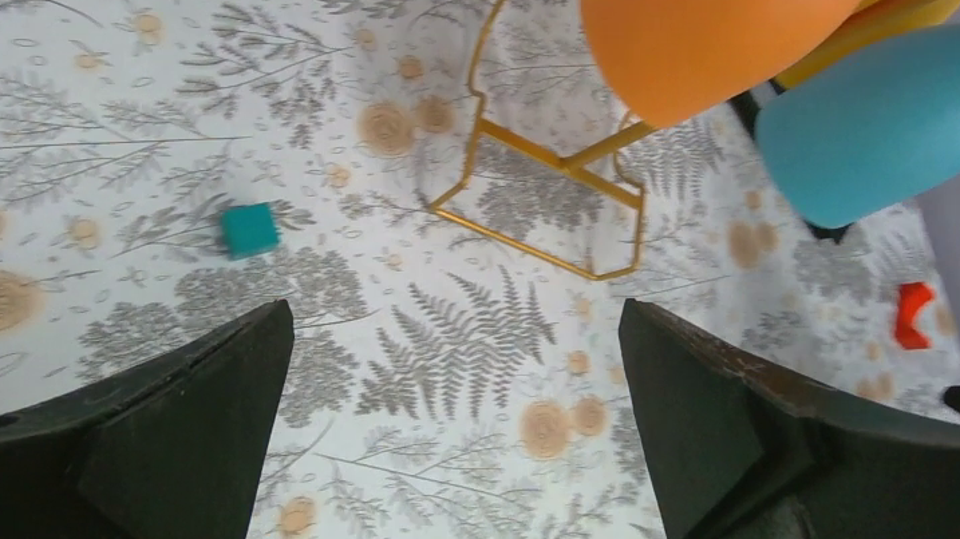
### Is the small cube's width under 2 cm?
No.

